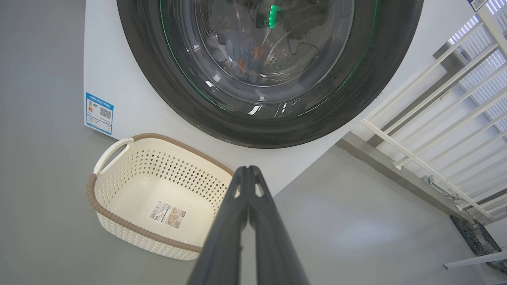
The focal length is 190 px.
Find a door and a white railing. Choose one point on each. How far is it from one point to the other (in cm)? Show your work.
Door: at (190, 95), depth ≈ 36.9 cm
White railing: at (435, 118), depth ≈ 119.9 cm
Gap across the image ≈ 130.9 cm
Depth gap = 119.9 - 36.9 = 83.0 cm
Total distance = √(gap across the image² + depth gap²) = √(130.9² + 83.0²) = 155.0 cm
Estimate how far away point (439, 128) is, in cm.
125.4
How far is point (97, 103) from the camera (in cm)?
43.3
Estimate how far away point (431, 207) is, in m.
1.42
